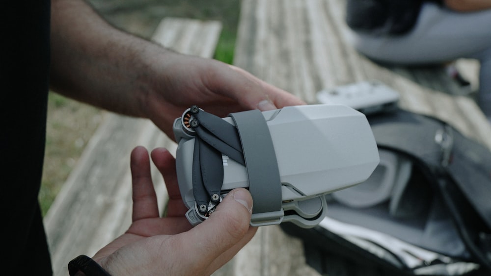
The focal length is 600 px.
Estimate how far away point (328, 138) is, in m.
0.463
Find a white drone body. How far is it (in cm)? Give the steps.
Position in the image: (286, 164)
Endpoints: (178, 176), (375, 148)
Size in pixels = √((375 − 178)² + (176 − 148)²) = 199 px
Physical size ≈ 15.2 cm
Distance from the camera = focal length × physical size / size in pixels = 600 × 15.2 / 199 = 45.8 cm
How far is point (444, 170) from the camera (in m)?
0.670
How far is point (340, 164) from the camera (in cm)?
45.6
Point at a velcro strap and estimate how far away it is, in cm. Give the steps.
Position in the image: (260, 164)
Endpoints: (248, 111), (271, 220)
Size in pixels = √((271 − 248)² + (220 − 111)²) = 111 px
Physical size ≈ 8.4 cm
Distance from the camera = focal length × physical size / size in pixels = 600 × 8.4 / 111 = 45.4 cm
